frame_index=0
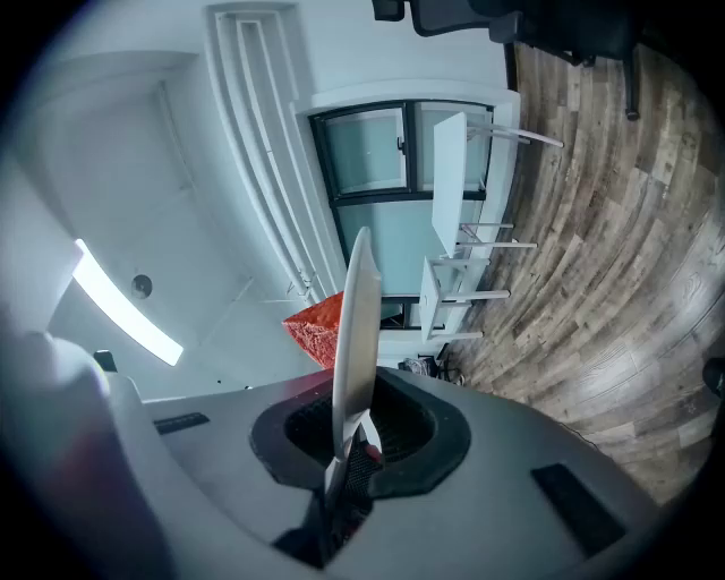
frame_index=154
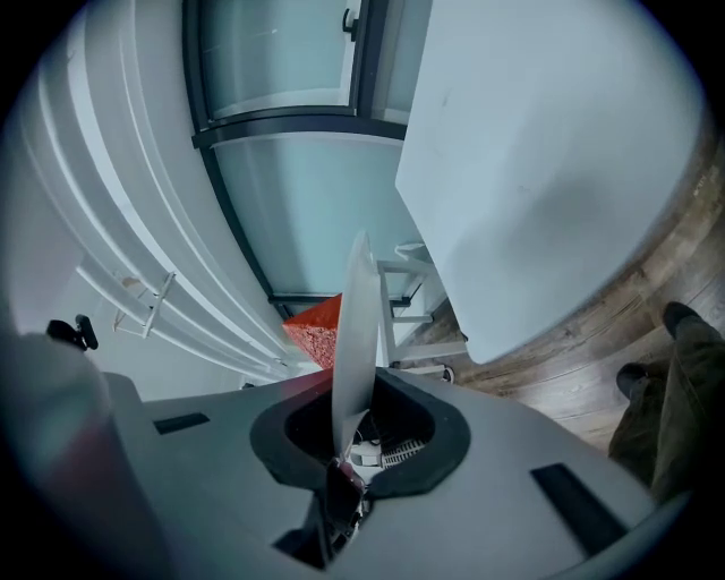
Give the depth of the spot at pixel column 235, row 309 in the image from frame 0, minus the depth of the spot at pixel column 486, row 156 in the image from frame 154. 1.91 metres.
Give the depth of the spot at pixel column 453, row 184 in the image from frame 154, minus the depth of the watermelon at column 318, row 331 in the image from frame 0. 0.12 metres.
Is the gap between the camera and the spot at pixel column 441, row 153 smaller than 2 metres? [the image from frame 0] Yes.
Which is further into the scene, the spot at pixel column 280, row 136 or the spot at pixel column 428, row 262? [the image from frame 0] The spot at pixel column 428, row 262.
